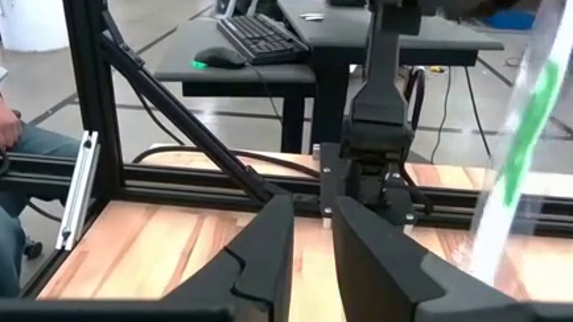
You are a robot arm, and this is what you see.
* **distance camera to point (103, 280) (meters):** 0.47
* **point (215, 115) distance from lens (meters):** 2.93
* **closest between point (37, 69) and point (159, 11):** point (37, 69)
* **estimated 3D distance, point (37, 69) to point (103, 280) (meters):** 3.59
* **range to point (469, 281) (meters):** 0.07
